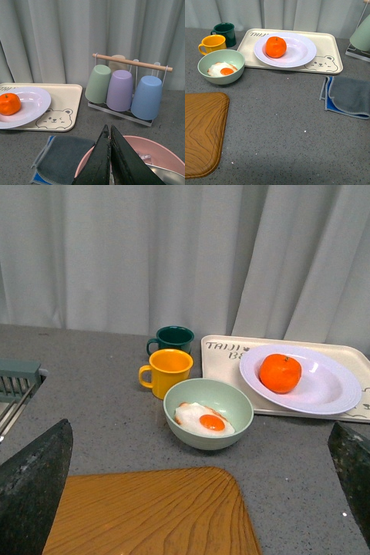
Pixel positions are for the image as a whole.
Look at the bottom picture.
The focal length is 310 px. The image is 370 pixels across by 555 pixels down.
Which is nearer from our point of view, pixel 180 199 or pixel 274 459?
pixel 274 459

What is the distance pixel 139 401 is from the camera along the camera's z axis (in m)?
0.551

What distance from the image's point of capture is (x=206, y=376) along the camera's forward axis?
63.1cm

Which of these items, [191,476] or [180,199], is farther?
[180,199]

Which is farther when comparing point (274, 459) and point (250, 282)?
point (250, 282)

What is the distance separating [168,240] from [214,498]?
517mm

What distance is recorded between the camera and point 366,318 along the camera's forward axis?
0.719m

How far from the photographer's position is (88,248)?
2.152 feet

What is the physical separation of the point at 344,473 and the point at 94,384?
53.8cm

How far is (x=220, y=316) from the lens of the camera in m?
0.732

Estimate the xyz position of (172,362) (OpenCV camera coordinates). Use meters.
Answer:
(-0.024, -0.014, 0.576)

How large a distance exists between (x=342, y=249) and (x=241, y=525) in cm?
56.4

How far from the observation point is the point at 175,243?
2.137 ft

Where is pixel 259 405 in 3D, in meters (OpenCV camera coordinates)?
(0.134, 0.065, 0.563)

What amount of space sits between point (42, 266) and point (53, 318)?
12.8 cm

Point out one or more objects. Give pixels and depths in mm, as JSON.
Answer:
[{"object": "pale green bowl", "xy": [236, 412], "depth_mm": 496}, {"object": "yellow mug", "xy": [166, 372], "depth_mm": 520}]

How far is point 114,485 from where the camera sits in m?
0.385

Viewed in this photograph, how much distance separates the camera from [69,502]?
0.357 m
